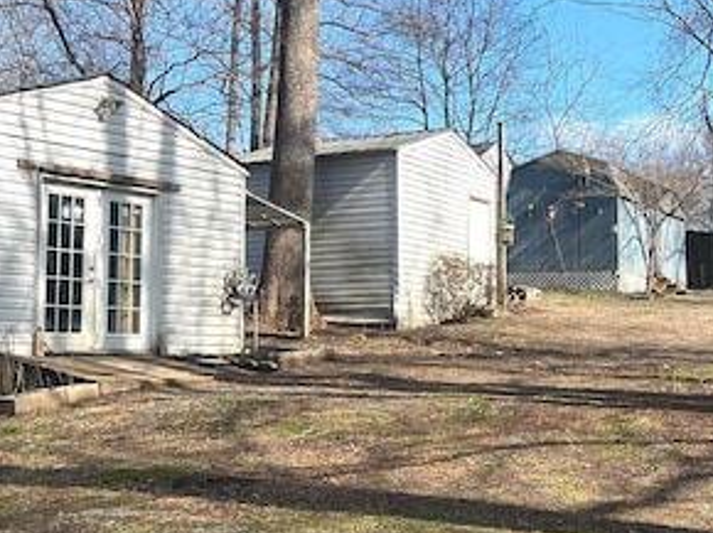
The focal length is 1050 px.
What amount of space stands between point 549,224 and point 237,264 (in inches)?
636

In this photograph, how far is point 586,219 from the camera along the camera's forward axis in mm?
28079

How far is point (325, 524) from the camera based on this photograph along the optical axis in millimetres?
5393

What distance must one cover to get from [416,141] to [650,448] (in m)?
10.7

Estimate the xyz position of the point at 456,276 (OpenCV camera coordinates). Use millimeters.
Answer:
(1688, 166, 17748)

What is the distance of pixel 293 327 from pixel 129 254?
2.91 m

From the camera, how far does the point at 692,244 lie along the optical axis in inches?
1305

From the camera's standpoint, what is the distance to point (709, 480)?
6097mm

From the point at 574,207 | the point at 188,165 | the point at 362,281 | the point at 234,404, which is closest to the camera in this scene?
the point at 234,404

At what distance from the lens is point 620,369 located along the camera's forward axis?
36.5 feet

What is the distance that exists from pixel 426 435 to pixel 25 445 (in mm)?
2977

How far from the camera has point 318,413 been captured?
28.2ft

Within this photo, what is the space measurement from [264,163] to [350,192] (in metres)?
2.11

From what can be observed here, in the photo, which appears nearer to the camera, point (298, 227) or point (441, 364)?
point (441, 364)

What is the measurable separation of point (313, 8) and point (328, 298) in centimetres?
463

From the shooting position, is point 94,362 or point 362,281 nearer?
point 94,362

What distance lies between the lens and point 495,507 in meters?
5.61

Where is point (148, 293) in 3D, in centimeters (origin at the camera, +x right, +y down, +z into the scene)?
(-243, 31, 1303)

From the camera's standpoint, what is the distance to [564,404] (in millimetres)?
8696

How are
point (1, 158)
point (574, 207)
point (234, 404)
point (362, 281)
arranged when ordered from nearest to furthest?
point (234, 404)
point (1, 158)
point (362, 281)
point (574, 207)

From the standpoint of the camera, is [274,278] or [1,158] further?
[274,278]

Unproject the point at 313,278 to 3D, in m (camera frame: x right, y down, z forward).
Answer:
(-0.66, 0.19, 17.20)

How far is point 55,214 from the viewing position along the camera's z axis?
1202cm
